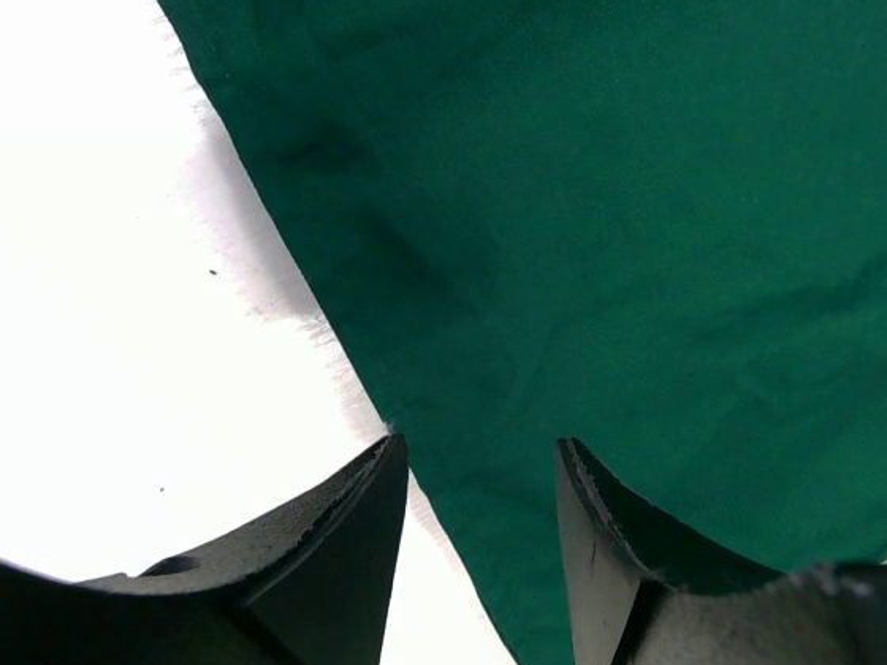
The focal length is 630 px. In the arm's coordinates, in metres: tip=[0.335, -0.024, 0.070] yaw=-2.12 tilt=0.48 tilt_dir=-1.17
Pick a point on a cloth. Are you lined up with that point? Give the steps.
Cloth: at (691, 231)
Where the gripper would land: (439, 349)
Error right in the image ≈ 0.084 m
Error up in the image ≈ 0.031 m
Image right, in the arm's axes = (cos(yaw), sin(yaw)) = (cos(-2.12), sin(-2.12)) = (-0.522, -0.853)
Image up, in the arm's axes = (-sin(yaw), cos(yaw)) = (0.853, -0.522)
Move = error right * image right + error up * image up = 0.084 * (-0.522, -0.853) + 0.031 * (0.853, -0.522) = (-0.017, -0.088) m
New position = tip + move = (0.335, -0.024) + (-0.017, -0.088) = (0.318, -0.112) m
Length of the move = sqrt((-0.017)^2 + (-0.088)^2) = 0.090 m
Lined up (within 0.02 m)? 0.090 >= 0.02, so no
